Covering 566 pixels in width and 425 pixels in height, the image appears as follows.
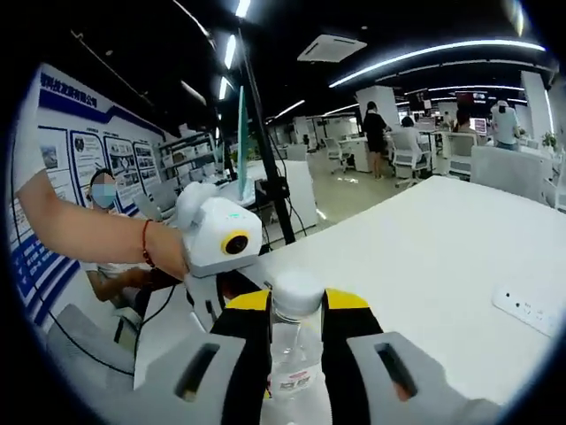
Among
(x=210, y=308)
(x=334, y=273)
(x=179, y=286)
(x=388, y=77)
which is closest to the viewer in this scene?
(x=210, y=308)

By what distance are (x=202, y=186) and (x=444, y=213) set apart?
0.57 meters

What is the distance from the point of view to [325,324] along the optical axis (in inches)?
3.02

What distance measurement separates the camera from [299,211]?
2.02 metres

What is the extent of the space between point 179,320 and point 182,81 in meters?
1.28

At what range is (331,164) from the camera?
4.59 meters

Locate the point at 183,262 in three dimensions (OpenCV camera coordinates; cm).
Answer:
(-12.0, 6.2, 17.3)

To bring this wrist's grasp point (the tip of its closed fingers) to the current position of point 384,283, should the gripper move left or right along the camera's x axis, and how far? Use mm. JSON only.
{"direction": "right", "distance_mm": 146}

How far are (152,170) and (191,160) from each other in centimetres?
104.4

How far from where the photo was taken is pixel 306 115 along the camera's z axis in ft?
15.85

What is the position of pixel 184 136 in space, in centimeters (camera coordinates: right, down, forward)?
(-263.2, -168.6, 374.1)

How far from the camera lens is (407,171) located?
2.63 m

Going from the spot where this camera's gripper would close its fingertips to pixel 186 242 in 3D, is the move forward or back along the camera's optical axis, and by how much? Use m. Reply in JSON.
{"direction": "forward", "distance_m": 0.019}

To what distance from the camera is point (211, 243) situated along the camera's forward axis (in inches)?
5.50

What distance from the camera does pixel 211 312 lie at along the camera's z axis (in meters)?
0.13

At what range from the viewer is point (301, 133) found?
16.322 feet

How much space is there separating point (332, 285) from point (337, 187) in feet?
10.51

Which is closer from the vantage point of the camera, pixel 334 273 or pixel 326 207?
pixel 334 273

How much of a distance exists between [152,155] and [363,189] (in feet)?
14.49

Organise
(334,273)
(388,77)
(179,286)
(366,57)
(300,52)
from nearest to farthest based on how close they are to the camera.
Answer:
(334,273) → (179,286) → (300,52) → (366,57) → (388,77)

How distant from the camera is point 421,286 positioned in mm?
237

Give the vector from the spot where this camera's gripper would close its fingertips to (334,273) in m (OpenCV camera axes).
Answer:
(0.069, 0.073, 0.209)

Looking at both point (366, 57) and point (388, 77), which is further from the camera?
point (388, 77)

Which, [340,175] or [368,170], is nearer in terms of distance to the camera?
[368,170]

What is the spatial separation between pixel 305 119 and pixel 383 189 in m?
3.21

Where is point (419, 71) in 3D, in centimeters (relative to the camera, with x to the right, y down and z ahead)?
(357.7, -382.3, 328.1)

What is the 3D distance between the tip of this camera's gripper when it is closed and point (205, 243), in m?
0.09
